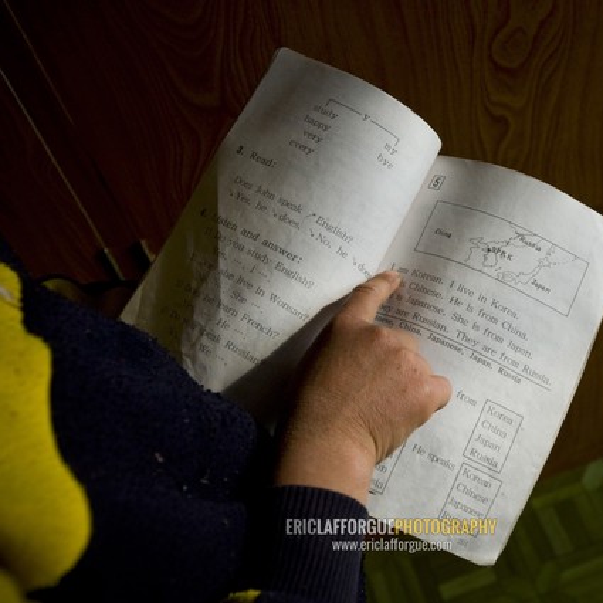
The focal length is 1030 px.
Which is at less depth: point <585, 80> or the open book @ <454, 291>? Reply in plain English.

That's the open book @ <454, 291>.

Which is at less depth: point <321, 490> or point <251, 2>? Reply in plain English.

That's point <321, 490>.

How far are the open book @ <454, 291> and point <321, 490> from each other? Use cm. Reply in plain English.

My estimate is 14.9 centimeters.

